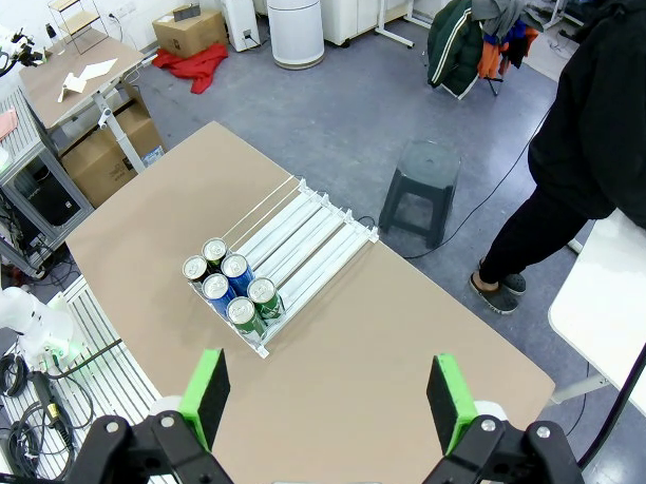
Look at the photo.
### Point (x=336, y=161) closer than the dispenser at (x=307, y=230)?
No.

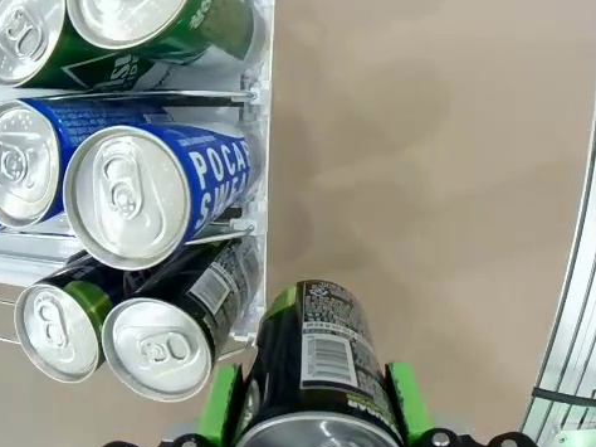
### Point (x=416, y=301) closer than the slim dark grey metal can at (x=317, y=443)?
No.

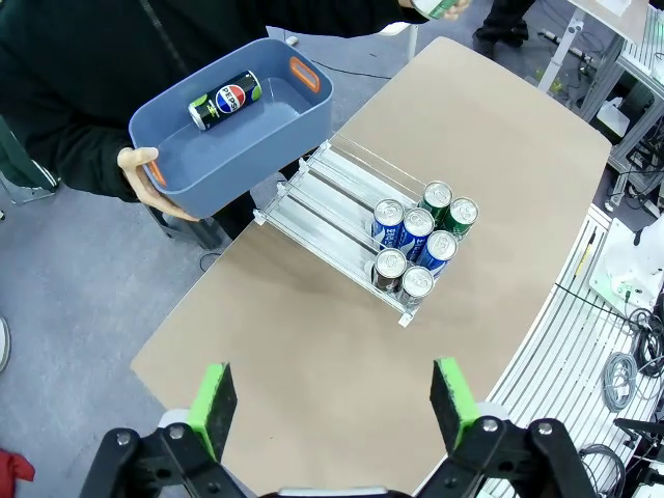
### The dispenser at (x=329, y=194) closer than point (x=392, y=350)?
No.

